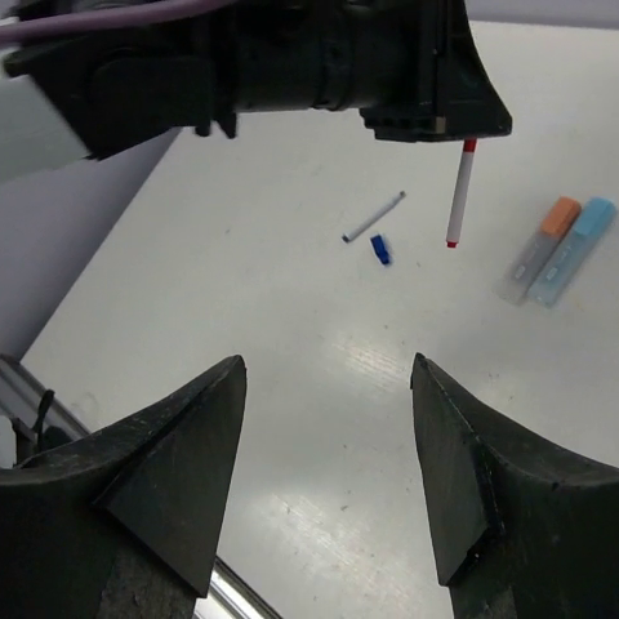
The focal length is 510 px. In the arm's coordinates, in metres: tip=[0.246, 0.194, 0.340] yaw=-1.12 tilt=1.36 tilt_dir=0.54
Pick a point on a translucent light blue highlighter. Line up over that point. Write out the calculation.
Translucent light blue highlighter: at (589, 226)
Where the gripper would land: (503, 495)
Offset right in the image ≈ 0.111 m
Offset up in the image ≈ 0.230 m
Image right, in the arm's axes = (cos(yaw), sin(yaw)) = (cos(-1.12), sin(-1.12)) = (0.436, -0.900)
Image up, in the arm's axes = (-sin(yaw), cos(yaw)) = (0.900, 0.436)
Move = offset right * image right + offset up * image up = 0.111 * (0.436, -0.900) + 0.230 * (0.900, 0.436) = (0.255, 0.000) m
Target = tip + move = (0.246, 0.194) + (0.255, 0.000) = (0.501, 0.194) m
Distance to move = sqrt(0.255^2 + 0.000^2) = 0.255 m
Already lined up (within 0.02 m)? 0.255 >= 0.02, so no
